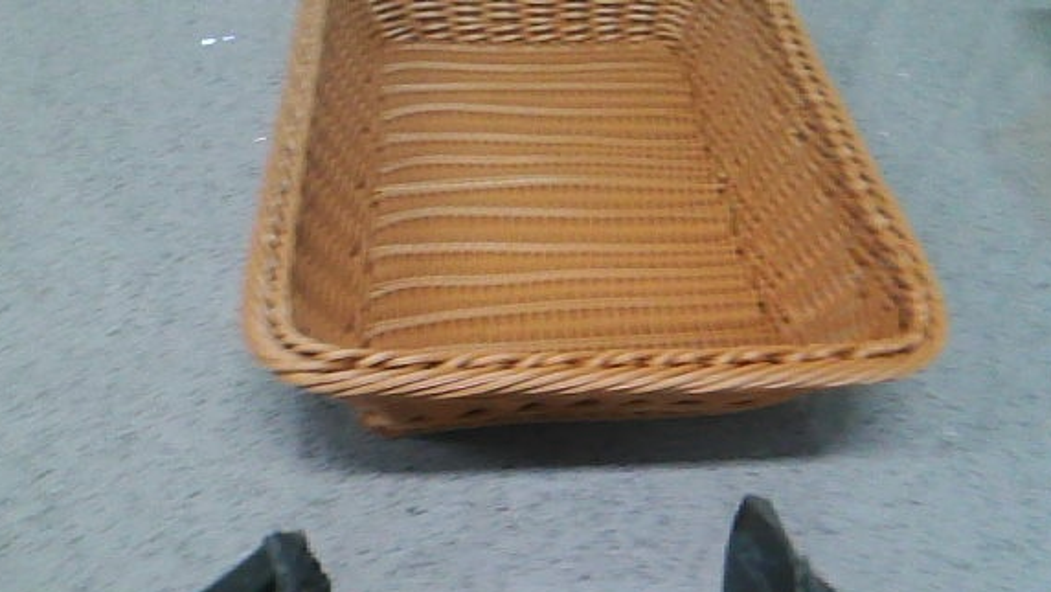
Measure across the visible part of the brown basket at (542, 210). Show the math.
True size ~ 24.2 cm
Edges: (259, 216), (901, 216)
Size in pixels = 901 - 259 = 642 px
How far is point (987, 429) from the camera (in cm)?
37.3
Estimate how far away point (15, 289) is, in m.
0.387
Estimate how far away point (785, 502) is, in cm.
34.2
